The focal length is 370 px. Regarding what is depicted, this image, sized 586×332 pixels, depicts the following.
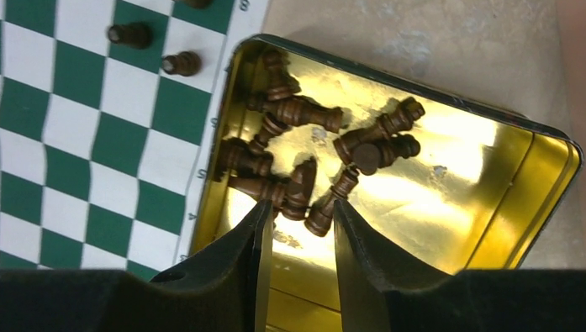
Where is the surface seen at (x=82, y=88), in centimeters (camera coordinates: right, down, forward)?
(-14.2, -5.2, 25.0)

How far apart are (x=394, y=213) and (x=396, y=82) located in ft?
0.325

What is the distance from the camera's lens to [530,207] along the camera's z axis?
0.615ft

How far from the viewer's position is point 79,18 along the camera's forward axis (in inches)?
9.31

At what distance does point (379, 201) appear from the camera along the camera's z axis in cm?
23.5

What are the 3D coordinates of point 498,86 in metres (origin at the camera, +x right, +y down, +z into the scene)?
(0.118, -0.046, 0.205)

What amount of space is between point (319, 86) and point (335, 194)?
67 millimetres

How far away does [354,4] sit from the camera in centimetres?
20.6

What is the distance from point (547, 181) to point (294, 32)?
0.160 meters

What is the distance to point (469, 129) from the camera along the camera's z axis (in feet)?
0.696

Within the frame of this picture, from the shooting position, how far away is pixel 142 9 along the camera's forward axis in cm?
22.8

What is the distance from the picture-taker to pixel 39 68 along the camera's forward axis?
25.2 centimetres

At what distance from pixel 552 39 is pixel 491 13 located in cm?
3.7

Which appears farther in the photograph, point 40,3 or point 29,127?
point 29,127

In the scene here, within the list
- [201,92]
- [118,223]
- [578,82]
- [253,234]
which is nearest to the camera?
[253,234]

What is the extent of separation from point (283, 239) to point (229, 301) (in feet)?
0.629

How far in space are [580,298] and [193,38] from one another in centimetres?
23.2

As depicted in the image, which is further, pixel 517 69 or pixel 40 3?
pixel 40 3

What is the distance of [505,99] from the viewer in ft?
0.677

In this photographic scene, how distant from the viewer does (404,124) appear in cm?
20.4

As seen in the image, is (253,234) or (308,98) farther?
(308,98)

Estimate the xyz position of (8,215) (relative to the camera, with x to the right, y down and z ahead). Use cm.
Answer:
(-22.6, 4.0, 29.5)

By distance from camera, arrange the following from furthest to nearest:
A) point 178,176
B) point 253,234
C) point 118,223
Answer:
1. point 118,223
2. point 178,176
3. point 253,234
